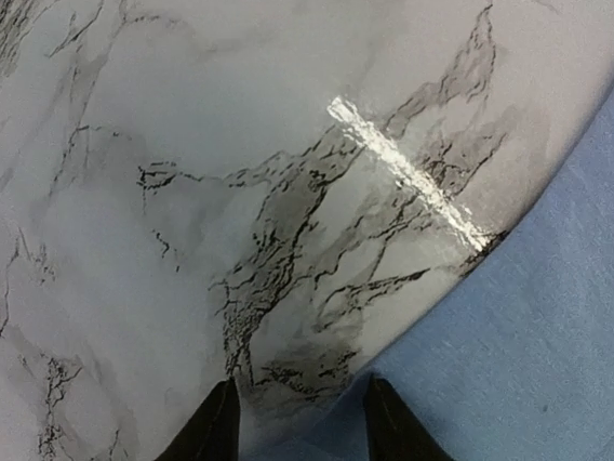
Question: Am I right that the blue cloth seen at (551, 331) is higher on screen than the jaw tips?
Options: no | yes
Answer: yes

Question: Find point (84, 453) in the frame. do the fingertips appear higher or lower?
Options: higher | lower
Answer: higher

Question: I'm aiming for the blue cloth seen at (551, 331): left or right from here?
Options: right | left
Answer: right

